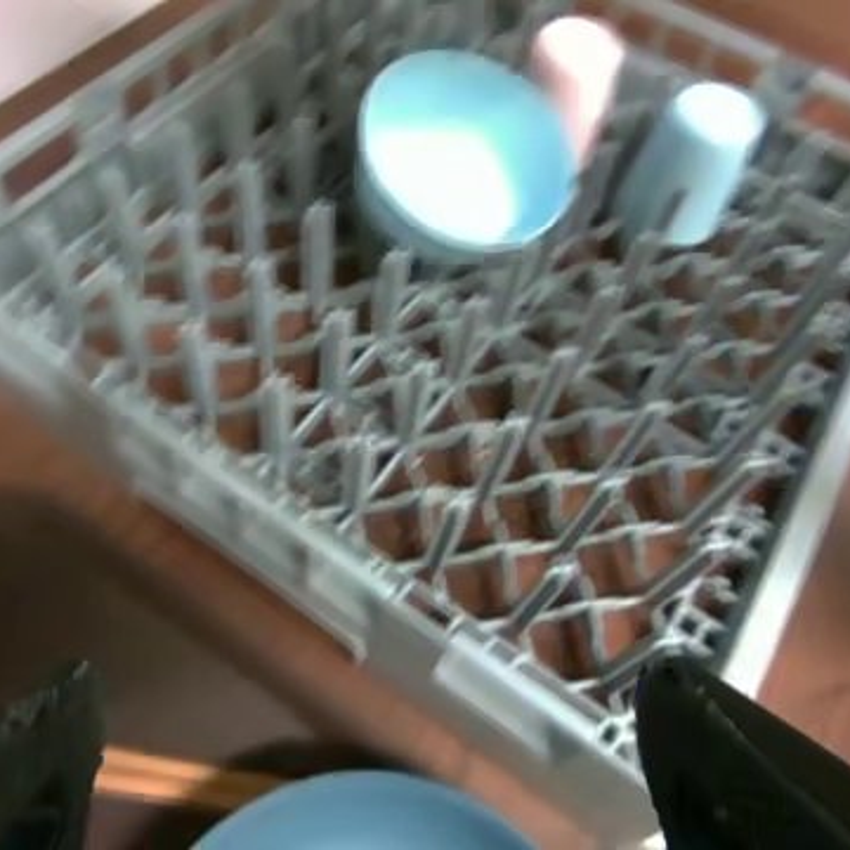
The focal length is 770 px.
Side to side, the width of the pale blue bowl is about 11.9 cm.
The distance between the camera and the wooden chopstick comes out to 35.8 cm.
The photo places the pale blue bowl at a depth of 43.1 cm.
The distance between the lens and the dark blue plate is 33.1 cm.
